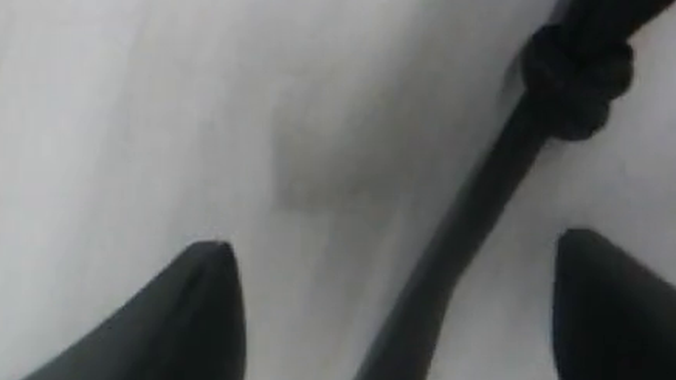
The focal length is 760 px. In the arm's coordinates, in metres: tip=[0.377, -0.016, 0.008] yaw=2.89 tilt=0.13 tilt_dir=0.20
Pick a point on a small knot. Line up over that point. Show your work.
Small knot: pixel (574, 92)
Going straight down, the gripper lands at: (416, 230)
Gap right in the image ≈ 0.025 m
Gap up in the image ≈ 0.033 m
Image right, in the arm's axes = (cos(yaw), sin(yaw)) = (cos(2.89), sin(2.89)) = (-0.969, 0.249)
Image up, in the arm's axes = (-sin(yaw), cos(yaw)) = (-0.249, -0.969)
Move = gap right · image right + gap up · image up = 0.025 · (-0.969, 0.249) + 0.033 · (-0.249, -0.969) = (-0.032, -0.026) m
New position = tip + move = (0.377, -0.016) + (-0.032, -0.026) = (0.345, -0.042) m
Distance to move = √((-0.032)² + (-0.026)²) = 0.041 m
Lined up already (within 0.02 m)? 0.041 ≥ 0.02, so no
